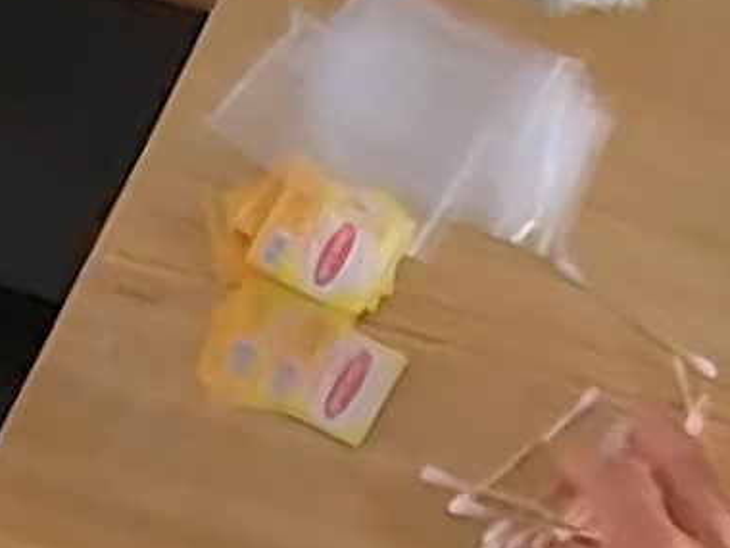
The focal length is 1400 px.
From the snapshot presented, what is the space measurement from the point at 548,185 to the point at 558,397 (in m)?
0.09

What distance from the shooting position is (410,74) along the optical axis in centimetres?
58.8

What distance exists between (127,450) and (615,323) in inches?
7.60

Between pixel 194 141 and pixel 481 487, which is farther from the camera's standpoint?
pixel 194 141

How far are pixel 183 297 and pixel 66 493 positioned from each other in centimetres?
8.8

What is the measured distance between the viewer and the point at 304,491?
51.1cm

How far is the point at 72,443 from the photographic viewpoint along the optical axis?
521 mm

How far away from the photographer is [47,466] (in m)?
0.52

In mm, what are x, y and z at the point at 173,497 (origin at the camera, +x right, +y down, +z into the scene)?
(-69, 81, 511)

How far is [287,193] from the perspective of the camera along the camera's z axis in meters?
0.56

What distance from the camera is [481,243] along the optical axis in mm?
557

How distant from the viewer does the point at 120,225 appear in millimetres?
566

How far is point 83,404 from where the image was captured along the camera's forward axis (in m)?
0.53

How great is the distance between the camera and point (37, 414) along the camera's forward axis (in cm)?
52.6

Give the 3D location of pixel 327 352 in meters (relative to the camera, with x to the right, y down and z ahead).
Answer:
(-0.014, 0.030, 0.535)

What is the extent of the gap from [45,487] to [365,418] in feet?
0.39

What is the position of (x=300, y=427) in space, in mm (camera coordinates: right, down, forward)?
(-24, 57, 523)

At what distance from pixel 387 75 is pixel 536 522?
198mm

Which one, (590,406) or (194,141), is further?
(194,141)

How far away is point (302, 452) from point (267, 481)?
0.02 metres
